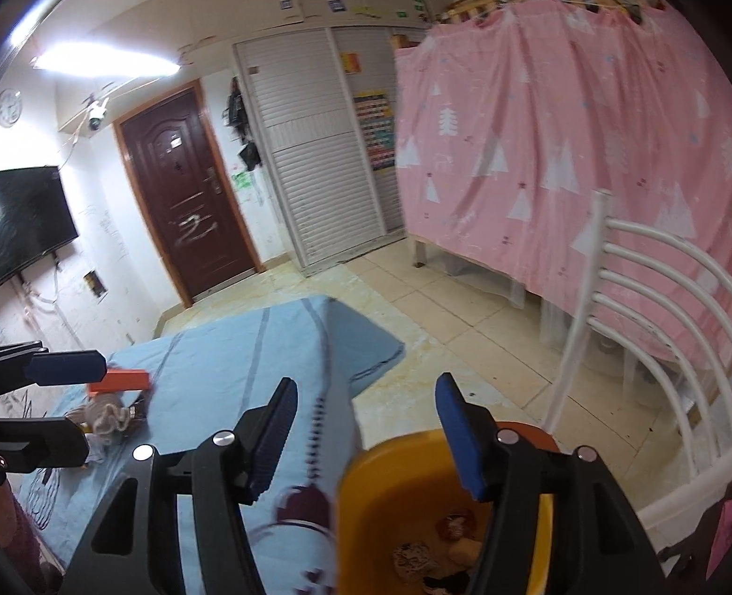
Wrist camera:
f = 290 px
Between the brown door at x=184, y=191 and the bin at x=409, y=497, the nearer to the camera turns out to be the bin.
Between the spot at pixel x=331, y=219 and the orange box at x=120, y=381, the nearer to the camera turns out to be the orange box at x=120, y=381.
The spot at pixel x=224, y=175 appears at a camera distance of 219.3 cm.
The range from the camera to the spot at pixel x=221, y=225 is 239.3 cm.
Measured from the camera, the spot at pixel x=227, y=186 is 224.5 cm away.
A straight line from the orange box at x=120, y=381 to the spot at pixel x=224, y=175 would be 248.1 cm long.
